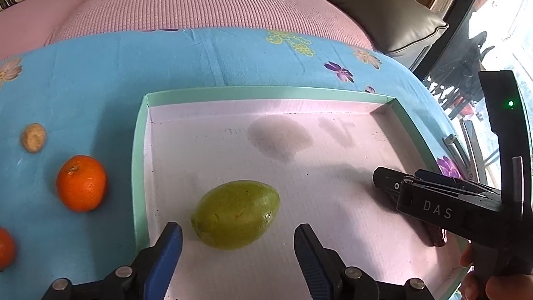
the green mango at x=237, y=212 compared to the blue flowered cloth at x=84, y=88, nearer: the green mango
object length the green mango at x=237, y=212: 2.0 inches
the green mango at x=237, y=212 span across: 1.4 inches
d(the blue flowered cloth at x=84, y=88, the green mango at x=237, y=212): 7.9 inches
